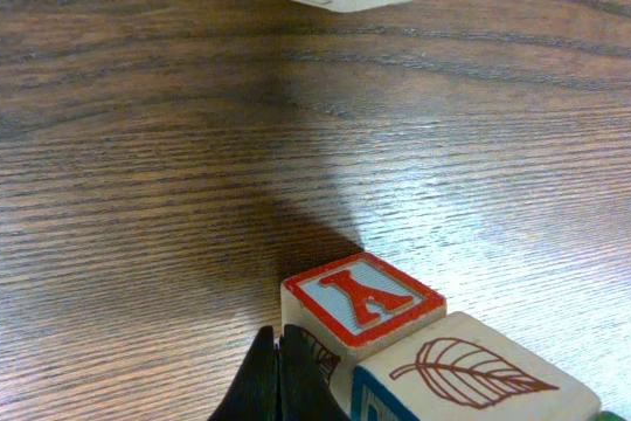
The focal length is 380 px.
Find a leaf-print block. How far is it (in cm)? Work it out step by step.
Position in the image: (457, 373)
Edge pixels: (358, 366), (554, 366)
Size in the image = 554 - 358 = 196 px
Actual size ≈ 3.8 cm
Distance = focal length · actual size / size in the image = 380 · 3.8 / 196 = 7.4 cm
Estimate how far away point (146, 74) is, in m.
0.077
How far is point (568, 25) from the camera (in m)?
0.109
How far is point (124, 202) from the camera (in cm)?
8.4
